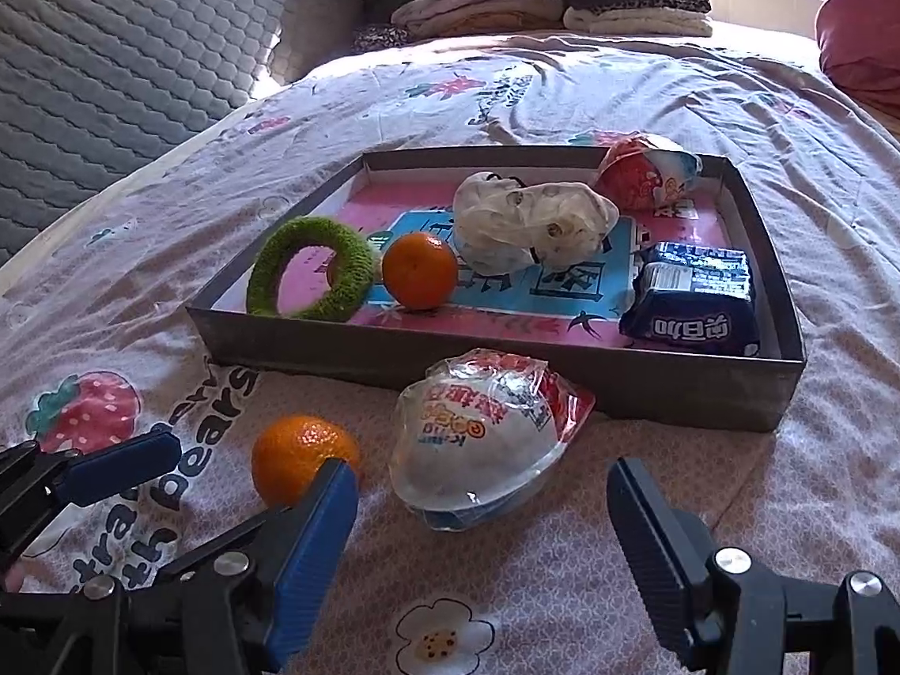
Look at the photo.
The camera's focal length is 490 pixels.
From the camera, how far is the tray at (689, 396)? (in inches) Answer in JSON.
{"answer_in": 6.8}
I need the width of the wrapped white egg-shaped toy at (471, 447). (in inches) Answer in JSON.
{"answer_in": 1.9}
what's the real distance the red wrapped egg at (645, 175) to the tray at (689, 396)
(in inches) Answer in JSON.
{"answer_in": 6.4}
